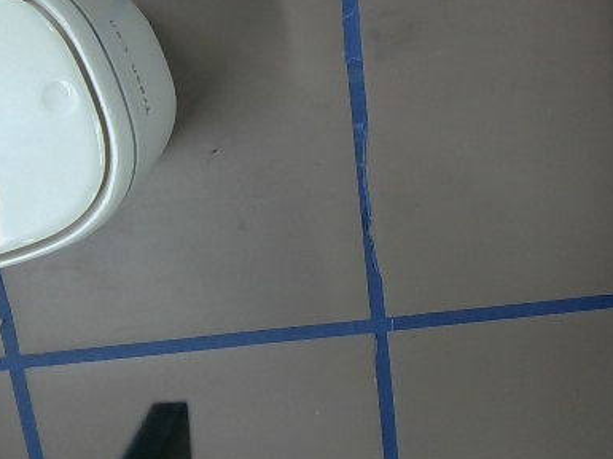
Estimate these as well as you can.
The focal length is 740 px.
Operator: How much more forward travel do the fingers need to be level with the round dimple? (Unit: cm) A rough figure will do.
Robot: The approach-axis offset between the TCP and the round dimple is 16 centimeters.
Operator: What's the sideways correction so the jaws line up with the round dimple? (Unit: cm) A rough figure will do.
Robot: To line the gripper up with the round dimple, it needs to move 14 centimeters left.
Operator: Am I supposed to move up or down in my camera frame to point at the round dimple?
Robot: For the fingers to point right at the round dimple, the wrist-cam view says move up.
